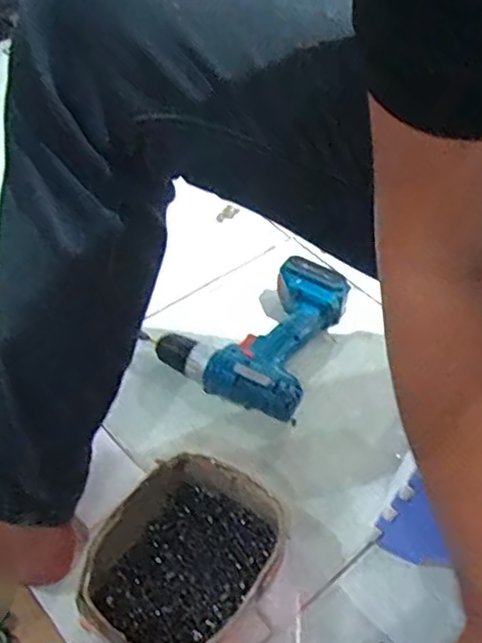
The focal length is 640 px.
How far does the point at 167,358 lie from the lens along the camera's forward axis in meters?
0.749

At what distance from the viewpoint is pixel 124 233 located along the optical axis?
493mm

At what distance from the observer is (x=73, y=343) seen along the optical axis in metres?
0.519

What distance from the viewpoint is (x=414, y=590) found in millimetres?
613

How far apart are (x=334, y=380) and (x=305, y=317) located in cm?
8.5

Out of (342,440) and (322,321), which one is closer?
(342,440)

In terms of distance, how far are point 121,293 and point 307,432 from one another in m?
0.309

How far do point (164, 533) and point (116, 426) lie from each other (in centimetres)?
14.5

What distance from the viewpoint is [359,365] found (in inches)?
31.69

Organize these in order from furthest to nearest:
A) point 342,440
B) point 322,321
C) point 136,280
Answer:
1. point 322,321
2. point 342,440
3. point 136,280

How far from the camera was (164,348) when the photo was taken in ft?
2.474

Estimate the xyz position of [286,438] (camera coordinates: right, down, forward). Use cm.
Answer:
(5.2, 13.4, 72.6)

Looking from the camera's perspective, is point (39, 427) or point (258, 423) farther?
point (258, 423)

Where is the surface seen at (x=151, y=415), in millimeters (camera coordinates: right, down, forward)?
(-104, 110, 742)

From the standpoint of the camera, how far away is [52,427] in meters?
0.545

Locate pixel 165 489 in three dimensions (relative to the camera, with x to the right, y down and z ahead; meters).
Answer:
(-0.077, 0.172, 0.650)

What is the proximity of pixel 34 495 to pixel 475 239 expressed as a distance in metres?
0.429

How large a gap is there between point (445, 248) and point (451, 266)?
11 millimetres

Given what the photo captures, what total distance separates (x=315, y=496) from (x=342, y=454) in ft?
0.203

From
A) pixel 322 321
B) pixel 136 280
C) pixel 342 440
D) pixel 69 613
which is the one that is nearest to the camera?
pixel 136 280

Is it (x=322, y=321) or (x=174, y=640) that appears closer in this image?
(x=174, y=640)

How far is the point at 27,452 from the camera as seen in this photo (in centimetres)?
54.0

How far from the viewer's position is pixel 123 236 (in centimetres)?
49.2
